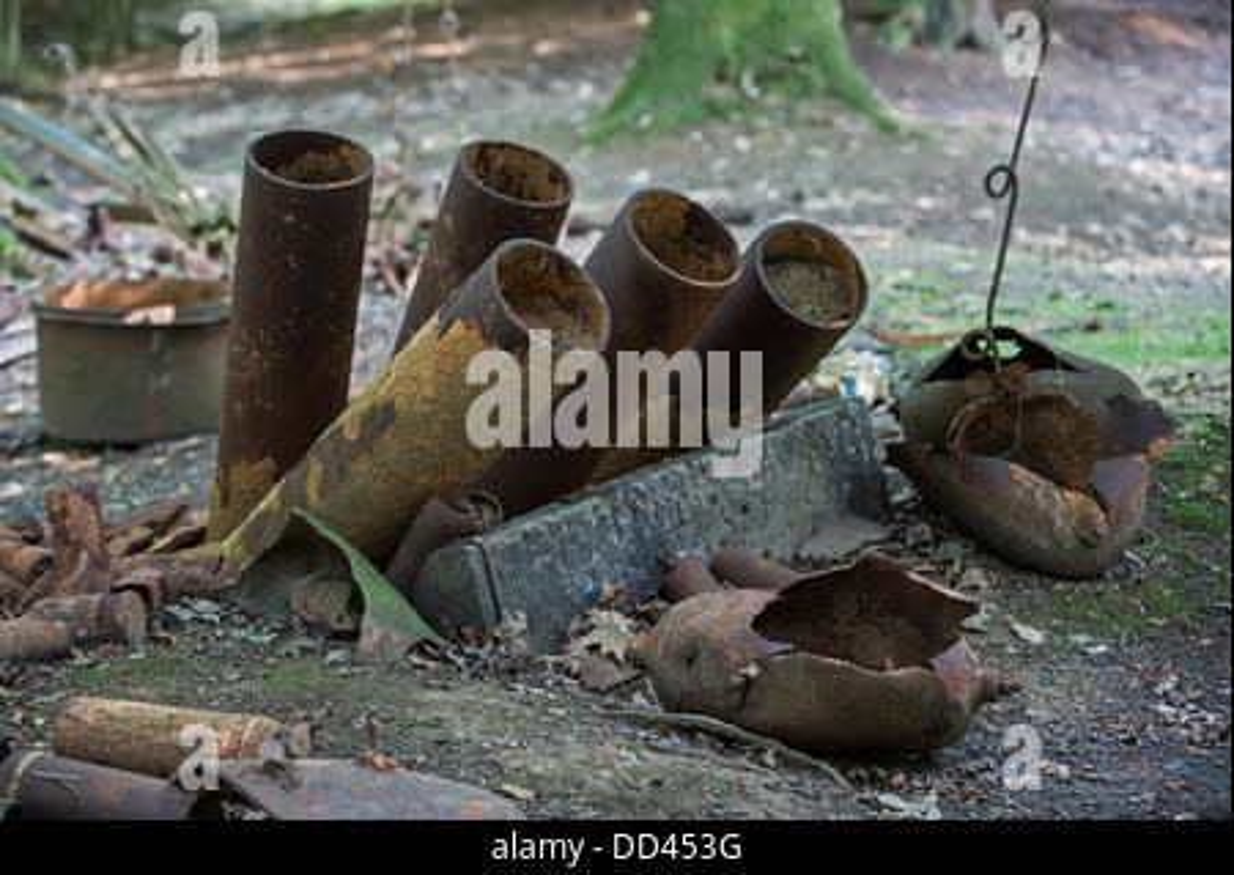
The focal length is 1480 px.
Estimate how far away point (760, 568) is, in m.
4.203
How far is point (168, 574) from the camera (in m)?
4.129
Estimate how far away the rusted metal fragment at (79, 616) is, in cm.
373.2
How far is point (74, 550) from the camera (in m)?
4.082
